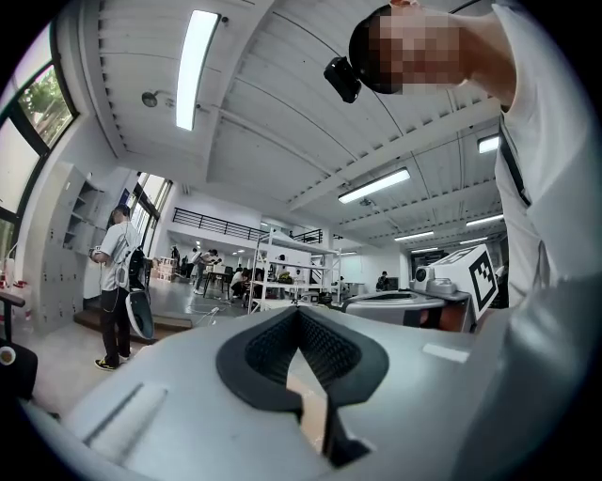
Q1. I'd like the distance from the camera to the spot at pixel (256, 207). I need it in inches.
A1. About 122.9 in

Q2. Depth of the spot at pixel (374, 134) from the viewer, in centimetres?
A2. About 143.9 cm

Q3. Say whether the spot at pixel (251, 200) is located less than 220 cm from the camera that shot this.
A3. No

